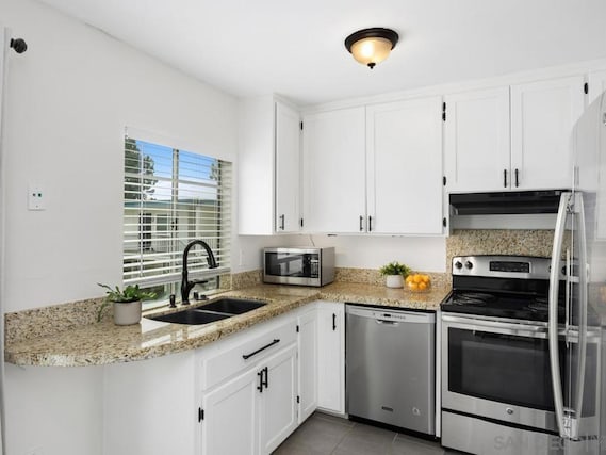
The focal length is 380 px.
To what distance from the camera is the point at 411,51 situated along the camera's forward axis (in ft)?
7.47

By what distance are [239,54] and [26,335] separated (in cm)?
184

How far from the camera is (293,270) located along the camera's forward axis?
3.21 m

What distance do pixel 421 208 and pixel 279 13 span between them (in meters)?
1.70

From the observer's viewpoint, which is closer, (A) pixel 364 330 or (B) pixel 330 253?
(A) pixel 364 330

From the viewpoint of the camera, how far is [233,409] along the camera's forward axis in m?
1.95

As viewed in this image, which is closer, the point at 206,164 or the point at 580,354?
the point at 580,354

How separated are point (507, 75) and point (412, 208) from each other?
3.57 ft

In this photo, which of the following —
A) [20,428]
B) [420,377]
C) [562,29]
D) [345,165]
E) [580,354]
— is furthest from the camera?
[345,165]

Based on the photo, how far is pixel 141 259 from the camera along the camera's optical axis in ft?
7.35

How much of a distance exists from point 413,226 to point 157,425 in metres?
2.12

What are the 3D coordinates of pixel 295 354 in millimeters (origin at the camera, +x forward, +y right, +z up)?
(2592, -53, -860)

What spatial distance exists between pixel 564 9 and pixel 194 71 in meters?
2.07

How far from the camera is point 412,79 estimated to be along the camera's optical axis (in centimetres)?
271

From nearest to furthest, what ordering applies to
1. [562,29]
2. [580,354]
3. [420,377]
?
[580,354], [562,29], [420,377]

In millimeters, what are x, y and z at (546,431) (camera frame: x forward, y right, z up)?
(2227, 1386, -1158)

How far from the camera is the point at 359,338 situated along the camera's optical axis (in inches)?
109

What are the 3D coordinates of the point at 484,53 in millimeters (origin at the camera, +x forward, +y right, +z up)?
(2321, 1079, 1037)

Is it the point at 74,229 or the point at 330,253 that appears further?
the point at 330,253

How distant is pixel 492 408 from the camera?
2.36m

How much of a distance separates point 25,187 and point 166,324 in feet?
2.96

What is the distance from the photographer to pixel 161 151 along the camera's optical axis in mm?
2380

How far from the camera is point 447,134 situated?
282 centimetres
